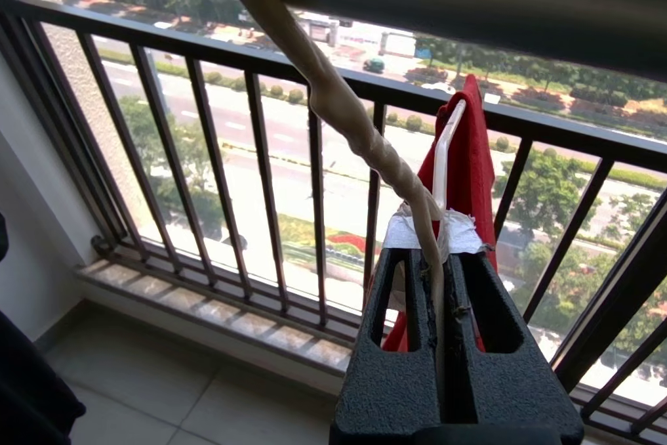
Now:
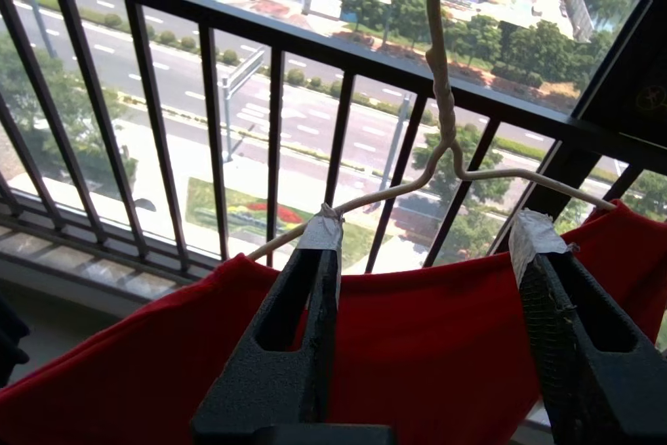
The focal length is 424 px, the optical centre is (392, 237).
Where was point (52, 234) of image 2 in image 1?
[172, 277]
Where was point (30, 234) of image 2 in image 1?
[154, 277]
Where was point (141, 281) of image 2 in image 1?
[246, 321]
